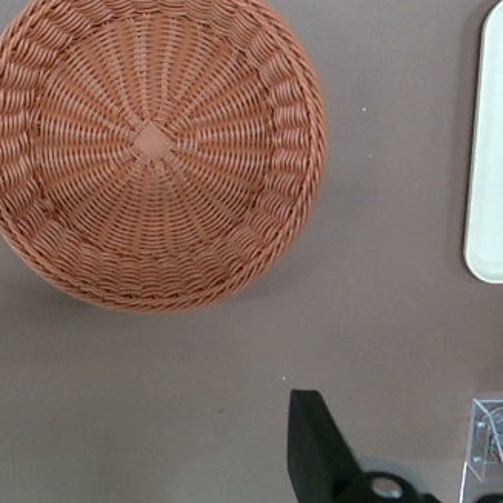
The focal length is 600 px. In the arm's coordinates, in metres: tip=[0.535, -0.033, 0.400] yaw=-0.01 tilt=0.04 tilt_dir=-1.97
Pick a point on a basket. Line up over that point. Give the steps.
Basket: at (148, 133)
Going straight down, the gripper lands at: (153, 179)
Error right in the picture ≈ -0.003 m
Error up in the picture ≈ 0.042 m
Picture right, in the arm's axes = (cos(yaw), sin(yaw)) = (cos(-0.01), sin(-0.01)) = (1.000, -0.010)
Picture up, in the arm's axes = (-sin(yaw), cos(yaw)) = (0.010, 1.000)
Move = error right × picture right + error up × picture up = -0.003 × (1.000, -0.010) + 0.042 × (0.010, 1.000) = (-0.003, 0.042) m
New position = tip + move = (0.535, -0.033) + (-0.003, 0.042) = (0.532, 0.009) m
Distance to move = √((-0.003)² + 0.042²) = 0.042 m
Already lined up (within 0.02 m)? 0.042 ≥ 0.02, so no
